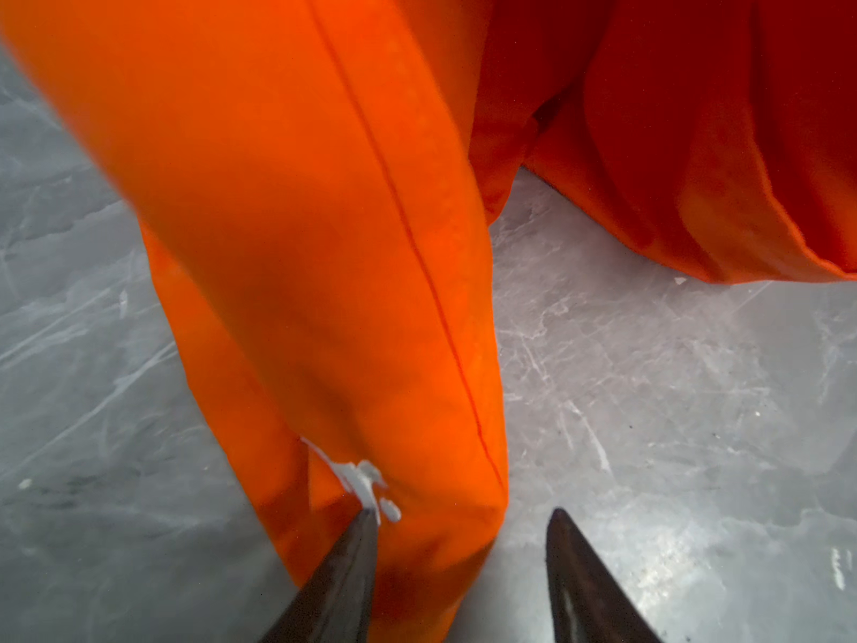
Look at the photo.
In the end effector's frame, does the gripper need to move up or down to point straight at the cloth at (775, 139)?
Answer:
The gripper should go up.
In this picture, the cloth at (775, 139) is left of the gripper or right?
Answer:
Pretty sure it's right.
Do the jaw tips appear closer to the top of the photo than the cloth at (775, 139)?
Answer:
No.
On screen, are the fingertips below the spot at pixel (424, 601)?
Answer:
No.
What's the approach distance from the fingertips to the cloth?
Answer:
Approx. 3.8 cm.
